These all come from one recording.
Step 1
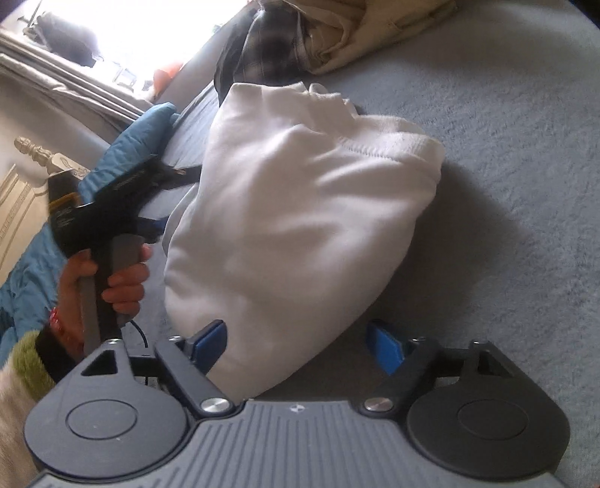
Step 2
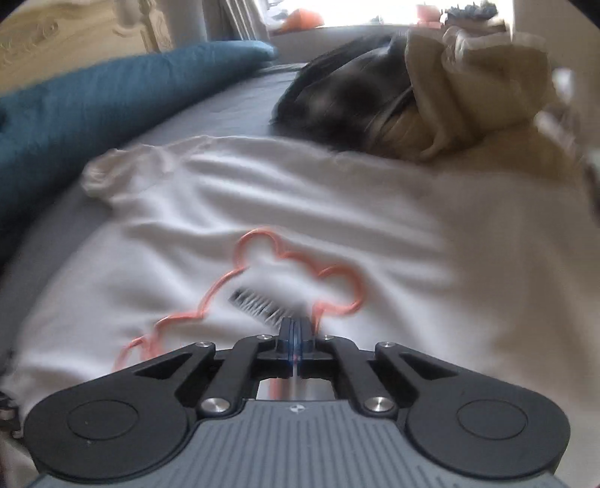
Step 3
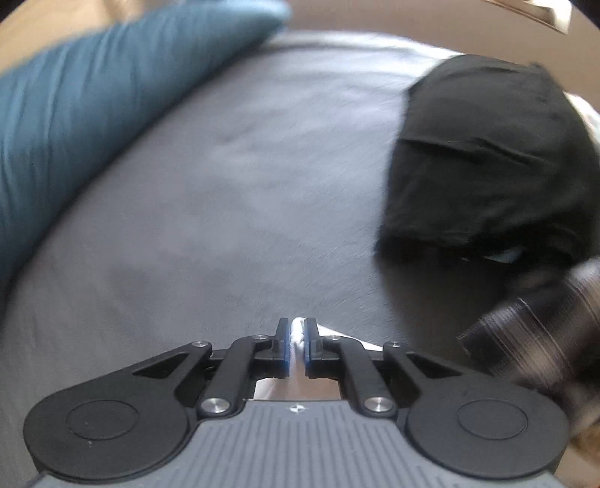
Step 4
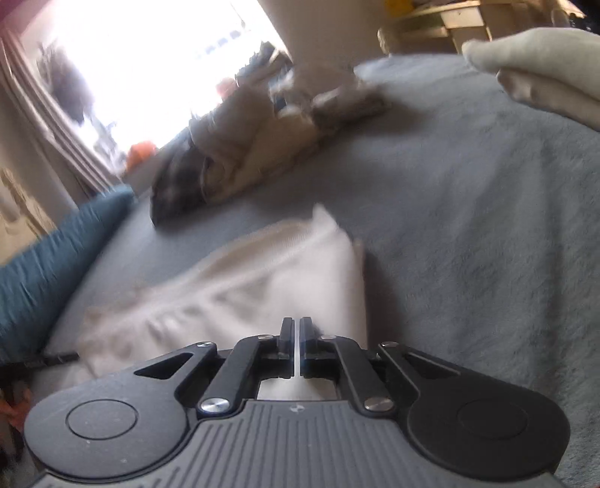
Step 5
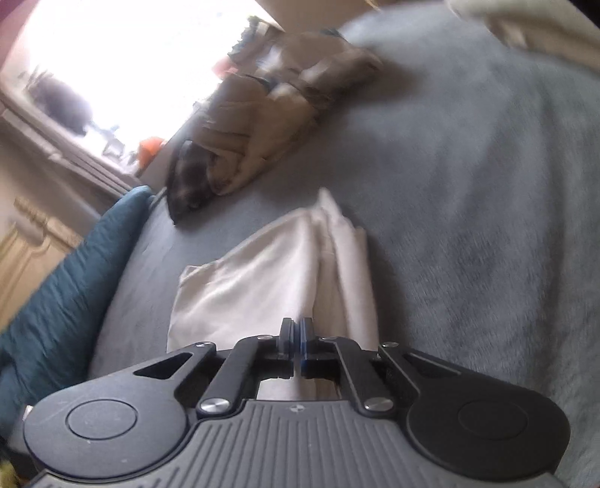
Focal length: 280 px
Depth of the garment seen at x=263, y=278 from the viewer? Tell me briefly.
I'd say 23.7cm.
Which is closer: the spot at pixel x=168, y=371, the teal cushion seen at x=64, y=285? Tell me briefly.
The spot at pixel x=168, y=371 is in front.
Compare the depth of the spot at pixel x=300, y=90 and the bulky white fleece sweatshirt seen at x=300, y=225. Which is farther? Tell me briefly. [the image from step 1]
Probably the spot at pixel x=300, y=90.
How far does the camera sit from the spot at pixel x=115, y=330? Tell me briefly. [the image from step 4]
Looks like 30.8cm.
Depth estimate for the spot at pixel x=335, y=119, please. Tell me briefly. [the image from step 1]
Roughly 18.1cm.
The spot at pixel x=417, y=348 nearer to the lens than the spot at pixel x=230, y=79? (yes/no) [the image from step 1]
yes
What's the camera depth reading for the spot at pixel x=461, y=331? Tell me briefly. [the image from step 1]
Close to 11.9cm.
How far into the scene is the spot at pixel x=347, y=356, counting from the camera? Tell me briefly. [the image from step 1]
Maybe 15.6cm.
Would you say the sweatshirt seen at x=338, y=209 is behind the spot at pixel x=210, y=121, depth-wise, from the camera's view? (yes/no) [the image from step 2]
no
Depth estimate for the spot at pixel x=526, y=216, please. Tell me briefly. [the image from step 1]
Somewhere near 11.1cm.
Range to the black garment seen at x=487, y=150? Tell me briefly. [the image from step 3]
Its depth is about 13.5cm.
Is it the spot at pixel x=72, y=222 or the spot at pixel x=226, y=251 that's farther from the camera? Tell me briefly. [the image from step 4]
Probably the spot at pixel x=72, y=222.
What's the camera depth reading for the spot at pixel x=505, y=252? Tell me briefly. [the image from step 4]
Depth: 14.4cm.
